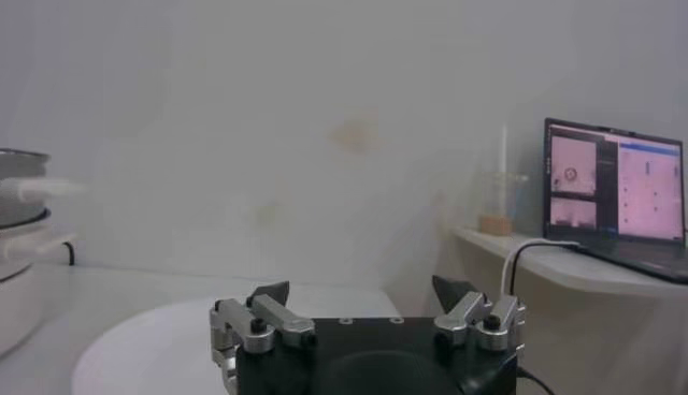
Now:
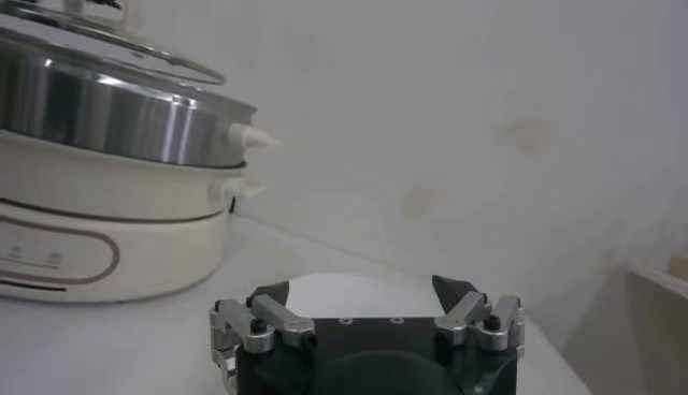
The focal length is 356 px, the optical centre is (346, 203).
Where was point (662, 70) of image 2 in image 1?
[442, 68]
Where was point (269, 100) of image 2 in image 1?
[93, 139]
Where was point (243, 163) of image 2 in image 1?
[44, 214]
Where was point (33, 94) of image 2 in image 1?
out of view
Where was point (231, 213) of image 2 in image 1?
[71, 264]
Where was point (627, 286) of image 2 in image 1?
[457, 247]
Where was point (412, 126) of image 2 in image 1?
[247, 143]
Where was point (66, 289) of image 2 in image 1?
out of view
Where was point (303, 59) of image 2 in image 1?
[123, 93]
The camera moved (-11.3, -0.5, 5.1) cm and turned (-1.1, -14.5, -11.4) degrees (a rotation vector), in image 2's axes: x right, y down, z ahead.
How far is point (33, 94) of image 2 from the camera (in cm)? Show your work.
Same point in image 1: out of view, so can't triangulate
Depth ~ 27.0 cm
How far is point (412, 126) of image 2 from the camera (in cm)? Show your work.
Same point in image 1: (247, 143)
Lens distortion: small
Without the rotation = (247, 143) rotated by (1.1, 14.5, 11.4) degrees = (353, 129)
Disparity in x = 353 - 412 = -59 px
Pixels from centre = 353 - 346 = 7 px
Depth = (focal length * move right - pixels from centre * move ahead) / disparity = (356 * (-11.3) - 7 * 5.1) / (-59) = (-4022.8 - 35.7) / (-59) = -4058.5 / (-59) = 68.8 cm
